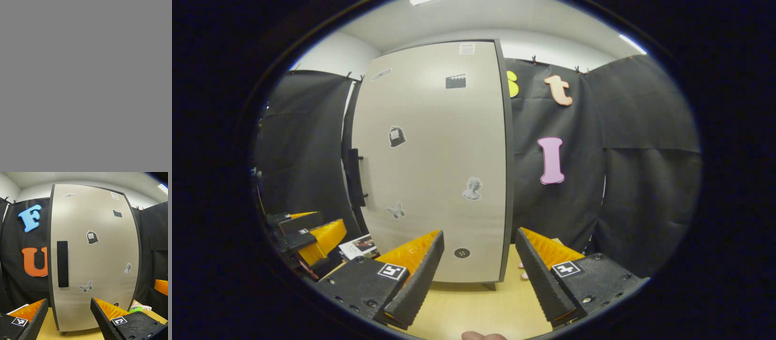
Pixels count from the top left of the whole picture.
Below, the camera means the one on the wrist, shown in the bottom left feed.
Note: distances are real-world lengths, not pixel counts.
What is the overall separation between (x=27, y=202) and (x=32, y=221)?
1.121 ft

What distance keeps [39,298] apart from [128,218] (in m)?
0.90

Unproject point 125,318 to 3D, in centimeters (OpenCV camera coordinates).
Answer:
(5.0, 7.6, 6.8)

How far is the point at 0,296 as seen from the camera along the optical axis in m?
0.47

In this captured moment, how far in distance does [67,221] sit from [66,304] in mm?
334

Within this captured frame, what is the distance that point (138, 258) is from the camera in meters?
0.34

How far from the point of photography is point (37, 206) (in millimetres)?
716

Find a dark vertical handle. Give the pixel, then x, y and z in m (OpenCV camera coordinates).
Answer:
(62, 264), at (-0.066, 0.029, 0.271)

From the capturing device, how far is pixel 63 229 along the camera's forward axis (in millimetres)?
276

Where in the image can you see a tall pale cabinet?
(93, 257)

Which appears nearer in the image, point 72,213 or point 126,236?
point 72,213

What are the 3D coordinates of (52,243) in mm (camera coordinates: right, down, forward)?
(-98, -46, 268)

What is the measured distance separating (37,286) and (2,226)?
2.627 ft

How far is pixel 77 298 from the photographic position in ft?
0.94

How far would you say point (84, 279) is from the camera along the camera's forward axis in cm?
29.1

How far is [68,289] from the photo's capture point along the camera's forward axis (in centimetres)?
27.8

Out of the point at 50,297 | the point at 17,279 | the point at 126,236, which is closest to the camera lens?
the point at 50,297

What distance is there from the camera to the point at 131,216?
33.4 centimetres

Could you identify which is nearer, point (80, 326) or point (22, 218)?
point (80, 326)
